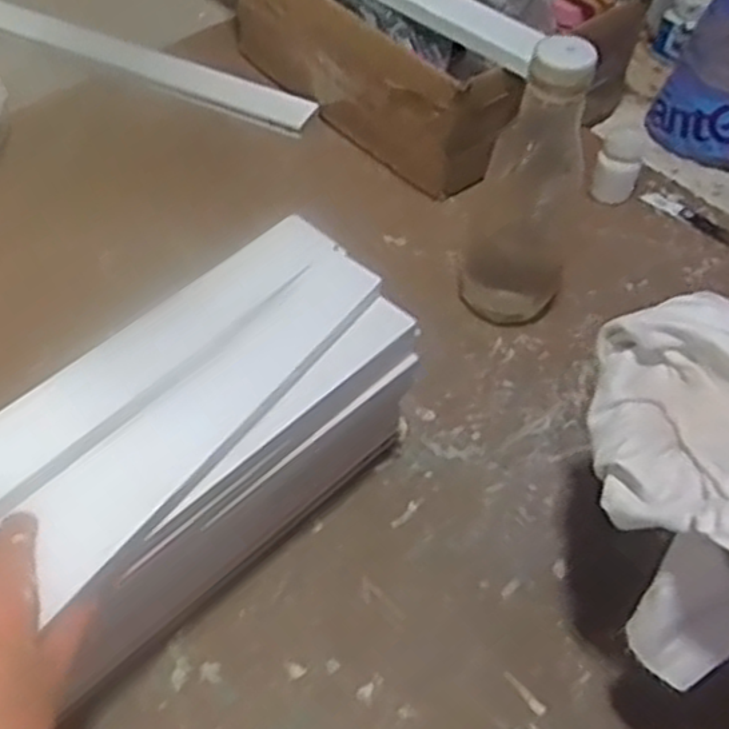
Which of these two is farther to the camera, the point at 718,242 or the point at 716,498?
the point at 718,242

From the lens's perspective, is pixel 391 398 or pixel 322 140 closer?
pixel 391 398

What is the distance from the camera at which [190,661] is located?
56.8cm

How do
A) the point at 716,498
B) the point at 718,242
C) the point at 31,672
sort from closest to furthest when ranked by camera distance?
1. the point at 31,672
2. the point at 716,498
3. the point at 718,242

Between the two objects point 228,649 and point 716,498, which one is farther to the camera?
point 228,649

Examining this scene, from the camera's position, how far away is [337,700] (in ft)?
1.840

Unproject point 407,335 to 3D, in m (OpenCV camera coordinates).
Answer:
(0.026, -0.018, 0.578)

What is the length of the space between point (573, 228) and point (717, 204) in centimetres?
14.6

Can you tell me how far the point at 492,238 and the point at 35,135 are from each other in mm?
459

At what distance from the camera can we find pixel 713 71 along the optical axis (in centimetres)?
90.6

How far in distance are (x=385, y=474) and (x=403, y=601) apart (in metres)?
0.094

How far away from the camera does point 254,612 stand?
59.1cm

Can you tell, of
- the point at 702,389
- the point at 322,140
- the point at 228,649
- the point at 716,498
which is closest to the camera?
the point at 716,498

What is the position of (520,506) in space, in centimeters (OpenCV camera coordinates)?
(10.4, 9.7, 65.0)

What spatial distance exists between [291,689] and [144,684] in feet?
0.294

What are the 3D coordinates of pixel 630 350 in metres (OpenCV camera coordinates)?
(0.147, -0.008, 0.538)

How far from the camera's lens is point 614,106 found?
951 millimetres

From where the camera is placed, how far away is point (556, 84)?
0.609 m

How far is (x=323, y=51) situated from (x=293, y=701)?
58.6 cm

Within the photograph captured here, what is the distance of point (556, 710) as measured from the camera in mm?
565

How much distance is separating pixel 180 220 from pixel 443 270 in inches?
9.87

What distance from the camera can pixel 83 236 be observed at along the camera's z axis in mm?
832

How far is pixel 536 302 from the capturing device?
2.451 feet
